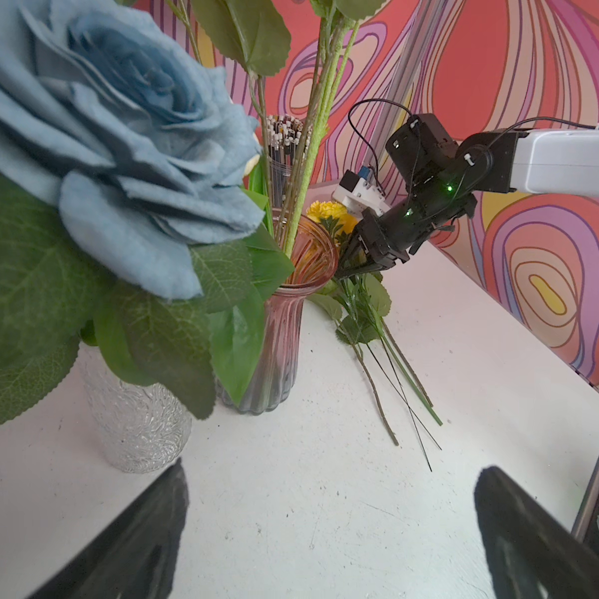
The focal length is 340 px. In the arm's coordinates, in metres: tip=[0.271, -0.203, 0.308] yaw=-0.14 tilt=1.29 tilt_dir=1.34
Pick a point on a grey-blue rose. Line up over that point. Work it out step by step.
Grey-blue rose: at (63, 86)
Going straight down, the gripper lands: below the image
Error right in the image ≈ -0.081 m
Error up in the image ≈ 0.049 m
Image right, in the arm's axes = (cos(yaw), sin(yaw)) = (cos(-0.14), sin(-0.14)) = (0.990, -0.140)
Image up, in the arm's axes = (-sin(yaw), cos(yaw)) = (0.140, 0.990)
Move = error right × image right + error up × image up = -0.081 × (0.990, -0.140) + 0.049 × (0.140, 0.990) = (-0.073, 0.060) m
Target = tip + move = (0.271, -0.203) + (-0.073, 0.060) = (0.198, -0.143) m
Length of the move = √((-0.073)² + 0.060²) = 0.094 m
Lined up to begin with (within 0.02 m)? 0.094 ≥ 0.02, so no
